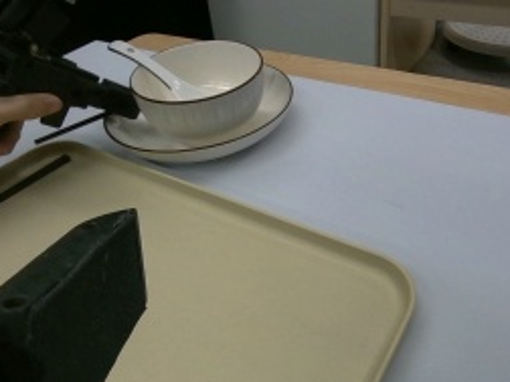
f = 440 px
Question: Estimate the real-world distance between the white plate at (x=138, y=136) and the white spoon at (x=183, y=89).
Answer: Looks like 6.4 cm.

